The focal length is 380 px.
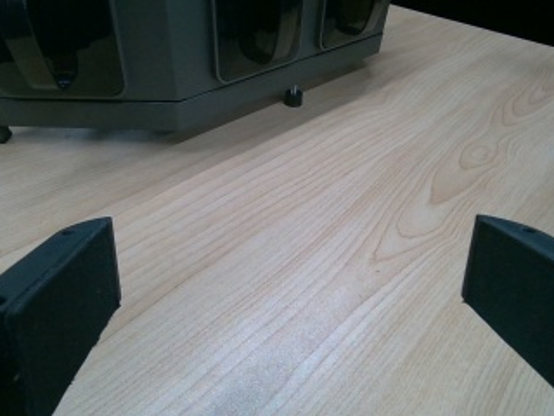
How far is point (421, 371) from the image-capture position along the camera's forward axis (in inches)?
6.05

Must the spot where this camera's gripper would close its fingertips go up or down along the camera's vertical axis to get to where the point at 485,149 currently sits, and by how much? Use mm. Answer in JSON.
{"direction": "up", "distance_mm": 51}

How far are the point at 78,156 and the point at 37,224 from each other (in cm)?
6.4

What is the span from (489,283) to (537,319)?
0.043 feet

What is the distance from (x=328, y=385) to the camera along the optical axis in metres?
0.14

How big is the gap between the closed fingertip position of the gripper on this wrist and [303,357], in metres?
0.07

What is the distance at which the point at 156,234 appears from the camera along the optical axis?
193mm

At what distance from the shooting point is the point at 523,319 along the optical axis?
81 millimetres

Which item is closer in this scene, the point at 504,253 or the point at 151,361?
the point at 504,253

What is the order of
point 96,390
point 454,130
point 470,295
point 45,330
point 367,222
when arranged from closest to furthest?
point 45,330, point 470,295, point 96,390, point 367,222, point 454,130

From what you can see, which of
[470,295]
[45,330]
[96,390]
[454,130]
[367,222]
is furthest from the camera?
[454,130]

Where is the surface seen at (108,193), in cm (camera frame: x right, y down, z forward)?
(-10.0, -0.9, 21.6)

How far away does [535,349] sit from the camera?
0.08 m

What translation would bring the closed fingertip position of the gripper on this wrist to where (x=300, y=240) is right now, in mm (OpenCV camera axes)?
(10, 9, 87)

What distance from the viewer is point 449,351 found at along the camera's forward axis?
162mm

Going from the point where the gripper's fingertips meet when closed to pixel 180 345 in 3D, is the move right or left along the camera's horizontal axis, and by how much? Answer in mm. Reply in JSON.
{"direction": "left", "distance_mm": 41}

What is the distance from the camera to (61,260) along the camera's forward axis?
0.222 ft

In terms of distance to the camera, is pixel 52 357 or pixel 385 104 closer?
pixel 52 357

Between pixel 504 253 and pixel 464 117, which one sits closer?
pixel 504 253

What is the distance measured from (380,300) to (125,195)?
0.15 m

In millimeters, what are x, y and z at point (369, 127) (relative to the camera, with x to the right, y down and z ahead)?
(73, -64, 303)

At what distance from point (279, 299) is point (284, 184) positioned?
85 millimetres

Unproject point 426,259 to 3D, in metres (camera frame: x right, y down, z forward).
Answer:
(0.077, 0.027, 0.201)

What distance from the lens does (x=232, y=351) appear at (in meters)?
0.15

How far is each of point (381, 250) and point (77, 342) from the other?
16.1 cm

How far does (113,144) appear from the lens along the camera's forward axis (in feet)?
0.84

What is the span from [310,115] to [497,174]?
14.1cm
